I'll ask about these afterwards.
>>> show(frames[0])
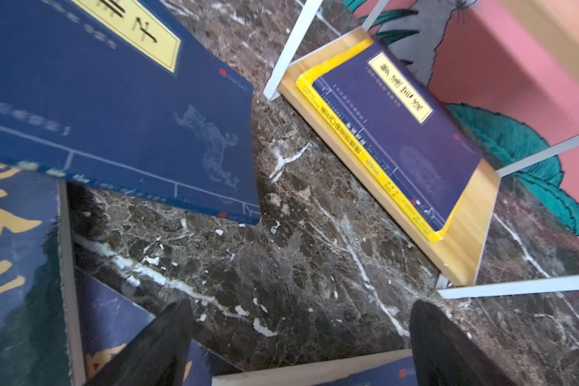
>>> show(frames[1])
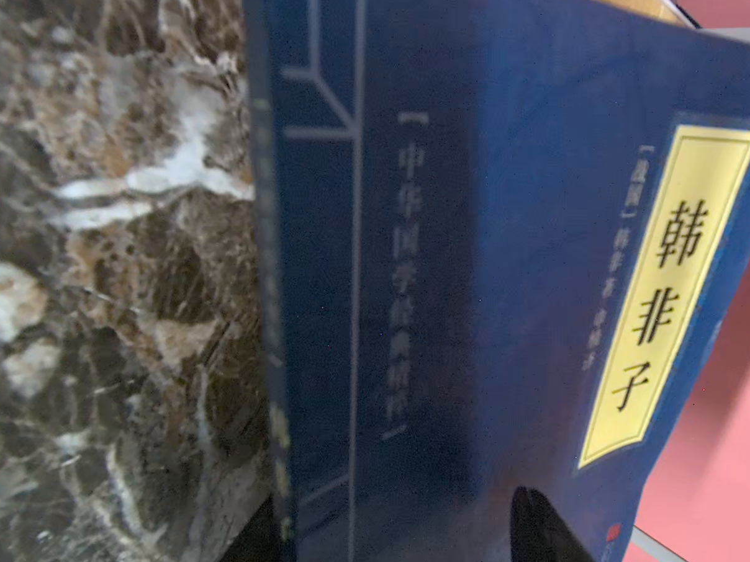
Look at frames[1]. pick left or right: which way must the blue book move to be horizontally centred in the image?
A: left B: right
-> A: left
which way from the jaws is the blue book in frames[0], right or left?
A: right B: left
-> B: left
